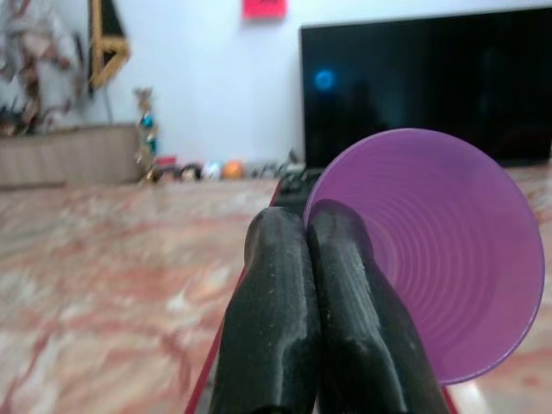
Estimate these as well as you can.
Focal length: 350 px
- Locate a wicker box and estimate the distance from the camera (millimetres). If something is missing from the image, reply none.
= none
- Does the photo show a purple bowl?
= Yes.
